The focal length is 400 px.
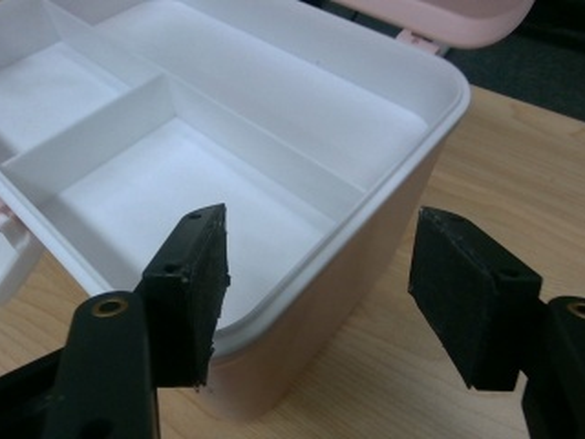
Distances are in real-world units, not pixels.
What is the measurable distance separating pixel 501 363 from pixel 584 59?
1834mm

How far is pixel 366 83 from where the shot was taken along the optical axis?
197mm

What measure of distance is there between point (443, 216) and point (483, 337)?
0.029 m

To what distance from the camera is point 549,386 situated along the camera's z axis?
2.49 inches

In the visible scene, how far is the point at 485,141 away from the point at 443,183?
0.207 feet

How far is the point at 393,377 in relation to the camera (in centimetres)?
22.0

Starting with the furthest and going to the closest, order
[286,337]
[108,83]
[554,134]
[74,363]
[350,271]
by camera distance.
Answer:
[554,134], [108,83], [350,271], [286,337], [74,363]

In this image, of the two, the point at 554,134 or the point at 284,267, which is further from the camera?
the point at 554,134

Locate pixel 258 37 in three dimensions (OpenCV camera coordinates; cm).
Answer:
(-1.9, -10.2, 22.2)

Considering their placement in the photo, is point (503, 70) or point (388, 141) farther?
point (503, 70)

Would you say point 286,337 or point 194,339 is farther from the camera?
point 286,337

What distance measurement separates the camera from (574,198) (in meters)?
0.294

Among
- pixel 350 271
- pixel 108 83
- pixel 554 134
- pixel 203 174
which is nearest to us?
pixel 350 271

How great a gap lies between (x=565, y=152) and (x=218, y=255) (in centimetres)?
33.7

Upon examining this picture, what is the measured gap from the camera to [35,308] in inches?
9.43

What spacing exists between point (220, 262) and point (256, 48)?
0.166 meters

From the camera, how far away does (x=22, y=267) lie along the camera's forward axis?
5.49 inches

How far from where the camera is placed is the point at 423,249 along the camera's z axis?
0.093 metres

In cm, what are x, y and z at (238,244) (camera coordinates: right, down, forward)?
(-2.1, 0.9, 15.1)

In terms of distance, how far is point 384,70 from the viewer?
0.187m

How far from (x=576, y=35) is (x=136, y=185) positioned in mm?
1920

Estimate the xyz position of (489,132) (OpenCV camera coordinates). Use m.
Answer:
(0.163, -0.072, 0.334)

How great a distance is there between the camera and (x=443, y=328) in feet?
0.274
